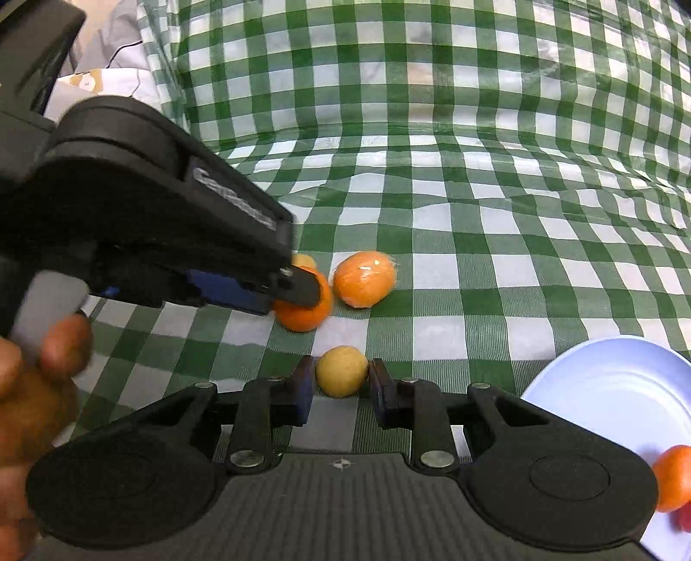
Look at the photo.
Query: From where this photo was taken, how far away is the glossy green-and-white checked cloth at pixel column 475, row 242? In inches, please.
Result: 9.4in
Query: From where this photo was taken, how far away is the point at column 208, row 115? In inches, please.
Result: 15.6in
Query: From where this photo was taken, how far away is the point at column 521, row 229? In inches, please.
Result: 9.6in
